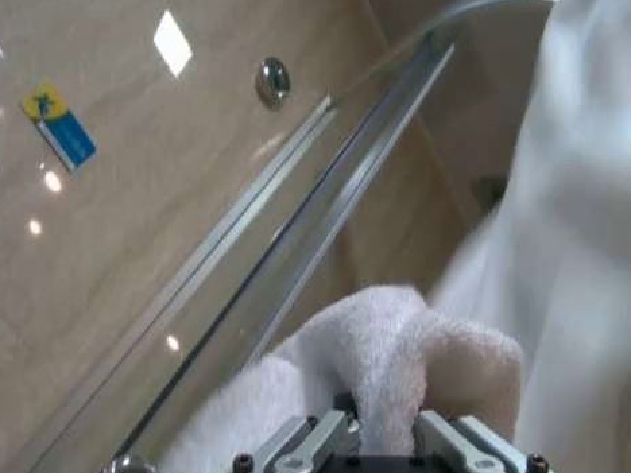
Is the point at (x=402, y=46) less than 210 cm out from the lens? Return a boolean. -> True
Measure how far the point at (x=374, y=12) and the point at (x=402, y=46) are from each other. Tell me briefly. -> 46.4 cm or so.
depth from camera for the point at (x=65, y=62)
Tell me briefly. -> 91.7 cm.
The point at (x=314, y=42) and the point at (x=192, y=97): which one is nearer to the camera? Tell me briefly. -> It looks like the point at (x=192, y=97) is nearer.
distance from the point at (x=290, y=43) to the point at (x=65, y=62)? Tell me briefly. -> It's about 56.3 cm.
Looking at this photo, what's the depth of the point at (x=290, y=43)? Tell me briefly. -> 125.9 cm, roughly.
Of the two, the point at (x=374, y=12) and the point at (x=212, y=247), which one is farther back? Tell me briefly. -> I'd go with the point at (x=374, y=12).
